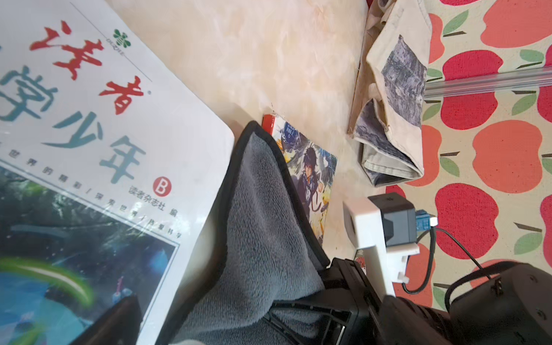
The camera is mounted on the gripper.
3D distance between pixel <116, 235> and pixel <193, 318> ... 3.1 in
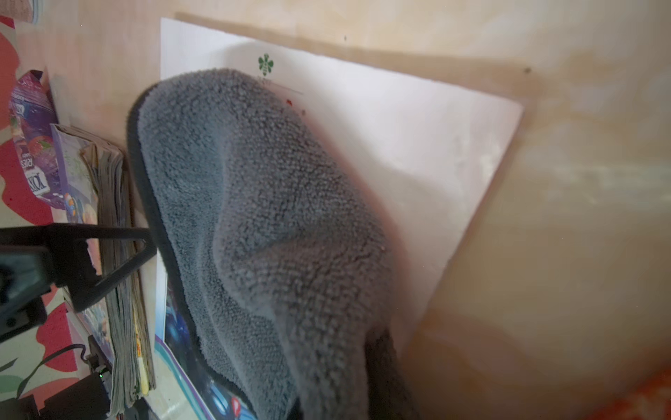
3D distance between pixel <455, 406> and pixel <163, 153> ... 5.7 in
